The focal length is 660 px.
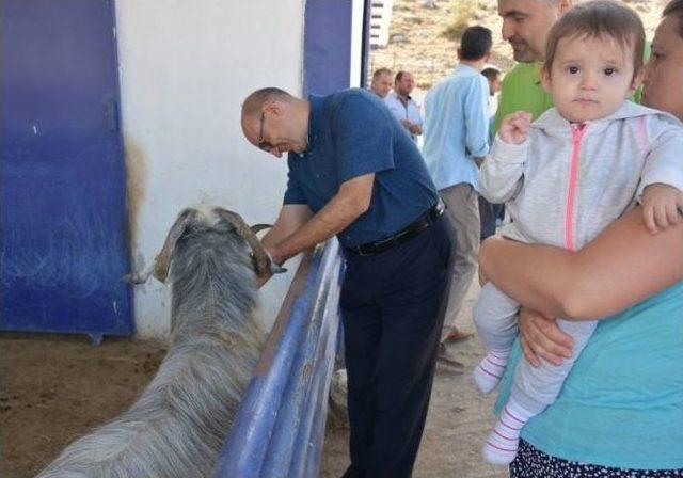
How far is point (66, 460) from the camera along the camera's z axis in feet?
6.20

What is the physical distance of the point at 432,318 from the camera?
3.07m

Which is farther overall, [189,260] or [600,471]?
[189,260]

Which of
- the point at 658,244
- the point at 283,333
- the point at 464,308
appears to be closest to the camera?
the point at 658,244

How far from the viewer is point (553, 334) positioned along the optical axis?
156 cm

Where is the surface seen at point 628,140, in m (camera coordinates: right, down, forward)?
(0.66, -0.23, 1.52)

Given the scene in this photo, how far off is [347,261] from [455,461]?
150 centimetres

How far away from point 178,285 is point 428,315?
1.12 meters

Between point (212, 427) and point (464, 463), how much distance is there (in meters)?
2.08

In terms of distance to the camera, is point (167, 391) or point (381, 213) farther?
point (381, 213)

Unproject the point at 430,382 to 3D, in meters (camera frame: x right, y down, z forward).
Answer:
(0.43, 0.69, 3.19)

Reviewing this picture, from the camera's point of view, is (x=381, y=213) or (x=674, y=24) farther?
(x=381, y=213)

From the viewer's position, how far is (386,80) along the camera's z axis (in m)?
10.4

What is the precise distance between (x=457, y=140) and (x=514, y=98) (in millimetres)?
2521

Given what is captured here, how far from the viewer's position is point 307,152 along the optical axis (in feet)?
9.76

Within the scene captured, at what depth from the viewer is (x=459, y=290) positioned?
4.99 meters

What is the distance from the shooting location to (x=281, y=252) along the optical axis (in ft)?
9.57

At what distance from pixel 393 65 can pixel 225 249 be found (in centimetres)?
2428

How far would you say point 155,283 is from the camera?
4.96m

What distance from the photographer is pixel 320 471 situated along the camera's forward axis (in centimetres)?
370

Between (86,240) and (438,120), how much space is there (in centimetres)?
278

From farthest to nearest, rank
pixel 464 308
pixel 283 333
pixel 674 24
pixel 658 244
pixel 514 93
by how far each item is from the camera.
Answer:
pixel 464 308, pixel 514 93, pixel 283 333, pixel 674 24, pixel 658 244

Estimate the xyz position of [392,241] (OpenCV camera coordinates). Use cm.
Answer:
(22, 1, 294)
